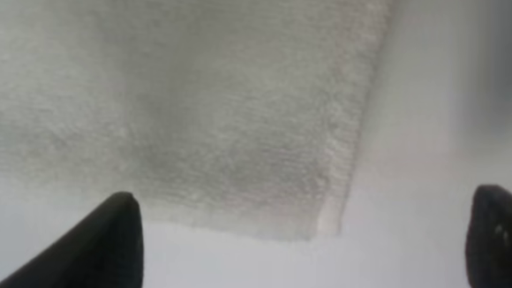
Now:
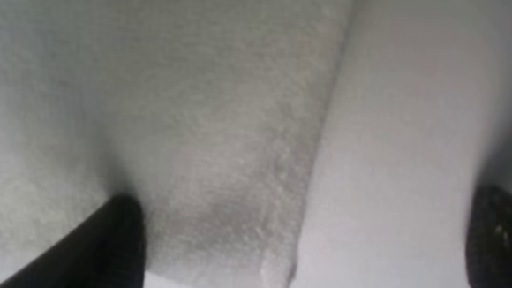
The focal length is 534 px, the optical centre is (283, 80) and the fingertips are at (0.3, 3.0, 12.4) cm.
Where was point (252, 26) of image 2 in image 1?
[312, 3]
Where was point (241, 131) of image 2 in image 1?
[297, 92]
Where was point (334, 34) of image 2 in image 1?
[381, 10]
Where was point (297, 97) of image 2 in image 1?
[347, 64]
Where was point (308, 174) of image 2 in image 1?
[361, 127]
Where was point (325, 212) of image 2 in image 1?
[376, 161]
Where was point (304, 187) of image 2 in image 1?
[358, 138]
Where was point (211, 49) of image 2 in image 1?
[277, 21]
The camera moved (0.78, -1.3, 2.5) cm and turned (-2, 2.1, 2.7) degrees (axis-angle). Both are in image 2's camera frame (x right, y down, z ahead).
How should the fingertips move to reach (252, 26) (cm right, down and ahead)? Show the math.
In image 1: (312, 3)
Lens distortion: small
Without the rotation = (312, 3) rotated by (2, -2.1, -2.7) degrees = (288, -17)
Parallax in y = -17 - 26 = -43 px
Pixels from centre = -17 - 80 = -97 px
Depth = (focal length · move down - pixels from centre · move ahead) / parallax = (534 · (-1.3) - (-97) · 2.5) / (-43) = (-694.2 - (-242.5)) / (-43) = -451.7 / (-43) = 10.5 cm
Right of the camera = (x - centre x) · depth / focal length = (252 - 283) · 10.5 / 534 = -0.6 cm
Down from the camera = (y - centre y) · depth / focal length = (26 - 80) · 10.5 / 534 = -1.1 cm
From the fingertips = (right, down, depth) - fingertips = (-0.6, -1.1, 10.5) - (0.3, 3.0, 12.4) = (-0.9, -4.1, -1.9) cm
Between the fingers? no
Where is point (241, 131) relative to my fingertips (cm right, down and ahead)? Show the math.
In image 1: (297, 92)
Lens distortion: small
Without the rotation = (297, 92) rotated by (2, -2.1, -2.7) degrees = (278, 73)
Parallax in y = 73 - 131 = -58 px
Pixels from centre = 73 - 80 = -7 px
Depth = (focal length · move down - pixels from centre · move ahead) / parallax = (534 · (-1.3) - (-7) · 2.5) / (-58) = (-694.2 - (-17.5)) / (-58) = -676.7 / (-58) = 11.7 cm
Right of the camera = (x - centre x) · depth / focal length = (241 - 283) · 11.7 / 534 = -0.9 cm
Down from the camera = (y - centre y) · depth / focal length = (131 - 80) · 11.7 / 534 = 1.1 cm
From the fingertips = (right, down, depth) - fingertips = (-0.9, 1.1, 11.7) - (0.3, 3.0, 12.4) = (-1.2, -1.9, -0.7) cm
Between the fingers? no
